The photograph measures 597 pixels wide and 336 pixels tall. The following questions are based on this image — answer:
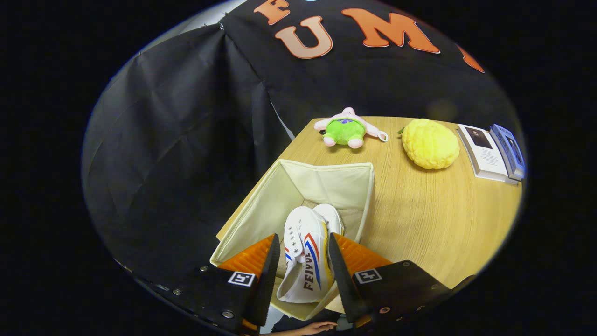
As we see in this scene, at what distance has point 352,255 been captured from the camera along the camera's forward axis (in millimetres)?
92

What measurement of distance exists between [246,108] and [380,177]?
923 millimetres

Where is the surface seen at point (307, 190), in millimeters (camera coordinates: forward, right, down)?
(361, 9, 43)

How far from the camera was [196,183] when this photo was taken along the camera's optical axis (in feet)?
2.234

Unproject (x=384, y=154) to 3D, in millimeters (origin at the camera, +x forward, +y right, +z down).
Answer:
(436, 256, -71)

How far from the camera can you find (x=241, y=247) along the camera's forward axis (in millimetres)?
229

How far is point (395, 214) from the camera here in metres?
0.293

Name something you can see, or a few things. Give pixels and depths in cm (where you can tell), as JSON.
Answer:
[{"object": "wooden table", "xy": [419, 224], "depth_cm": 24.6}, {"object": "cream fabric storage box", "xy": [261, 206], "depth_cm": 27.7}, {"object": "yellow knobbly plush", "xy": [429, 143], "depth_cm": 27.0}, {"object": "white shoe", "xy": [305, 261]}]

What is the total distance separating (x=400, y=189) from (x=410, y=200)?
0.142ft

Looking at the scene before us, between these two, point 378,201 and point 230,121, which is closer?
point 378,201

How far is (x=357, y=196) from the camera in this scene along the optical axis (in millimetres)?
284

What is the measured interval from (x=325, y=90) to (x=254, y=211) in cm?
82.4

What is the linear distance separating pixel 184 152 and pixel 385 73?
3.526 feet

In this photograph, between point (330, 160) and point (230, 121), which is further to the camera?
point (230, 121)

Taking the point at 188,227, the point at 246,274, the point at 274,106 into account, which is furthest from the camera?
the point at 274,106

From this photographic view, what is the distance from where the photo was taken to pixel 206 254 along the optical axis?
68.6 cm

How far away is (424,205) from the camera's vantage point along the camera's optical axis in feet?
0.888

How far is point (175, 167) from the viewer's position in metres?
0.572
